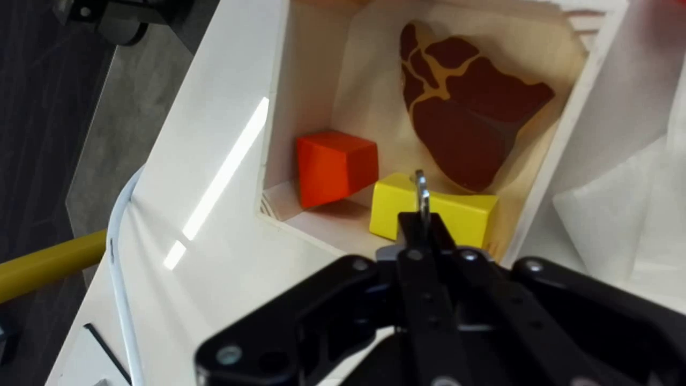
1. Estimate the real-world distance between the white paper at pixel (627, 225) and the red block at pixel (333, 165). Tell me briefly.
Best guess: 13.8cm.
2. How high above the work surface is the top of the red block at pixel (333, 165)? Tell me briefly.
Its top is 4.2cm up.
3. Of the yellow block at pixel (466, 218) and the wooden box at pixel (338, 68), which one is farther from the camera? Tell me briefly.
The wooden box lies farther out.
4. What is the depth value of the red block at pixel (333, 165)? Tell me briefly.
I'd estimate 21.0cm.
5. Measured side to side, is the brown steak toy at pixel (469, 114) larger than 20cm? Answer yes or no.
no
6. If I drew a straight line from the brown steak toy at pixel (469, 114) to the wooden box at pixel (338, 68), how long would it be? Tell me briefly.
The distance is about 8.4cm.
